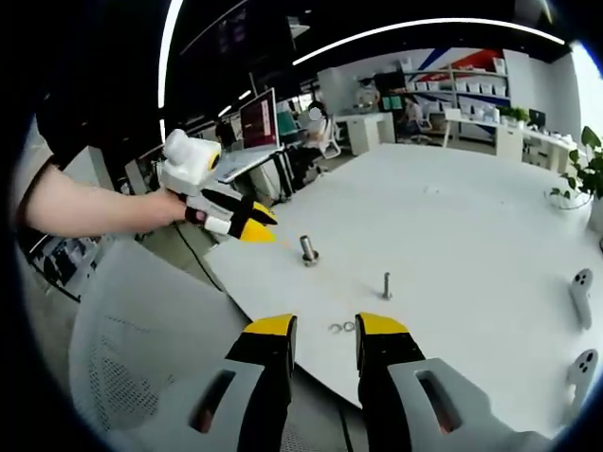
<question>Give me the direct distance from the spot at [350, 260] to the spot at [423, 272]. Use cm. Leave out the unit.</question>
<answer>14.8</answer>
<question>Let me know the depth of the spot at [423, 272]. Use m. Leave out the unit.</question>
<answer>0.303</answer>
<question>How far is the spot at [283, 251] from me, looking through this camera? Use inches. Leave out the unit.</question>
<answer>18.9</answer>
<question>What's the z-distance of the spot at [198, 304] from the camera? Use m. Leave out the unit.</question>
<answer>0.304</answer>
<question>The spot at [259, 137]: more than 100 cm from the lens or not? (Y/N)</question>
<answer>N.</answer>
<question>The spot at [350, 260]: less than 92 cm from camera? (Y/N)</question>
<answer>Y.</answer>
